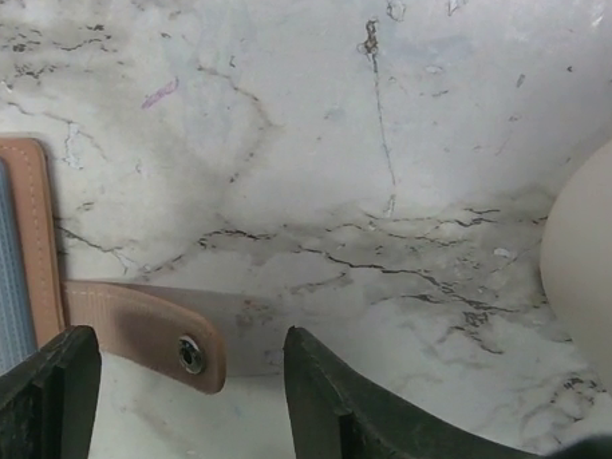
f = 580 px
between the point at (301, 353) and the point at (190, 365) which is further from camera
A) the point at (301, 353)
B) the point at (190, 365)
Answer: B) the point at (190, 365)
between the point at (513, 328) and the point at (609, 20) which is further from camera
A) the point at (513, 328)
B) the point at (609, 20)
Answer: A) the point at (513, 328)
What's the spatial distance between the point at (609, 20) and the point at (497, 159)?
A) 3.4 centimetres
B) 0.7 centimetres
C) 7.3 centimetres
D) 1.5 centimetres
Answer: A) 3.4 centimetres
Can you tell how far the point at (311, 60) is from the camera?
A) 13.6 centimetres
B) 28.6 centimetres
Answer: A) 13.6 centimetres
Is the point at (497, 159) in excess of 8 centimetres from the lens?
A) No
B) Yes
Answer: B) Yes
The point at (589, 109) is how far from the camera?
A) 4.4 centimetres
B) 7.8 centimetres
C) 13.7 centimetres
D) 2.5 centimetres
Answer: C) 13.7 centimetres
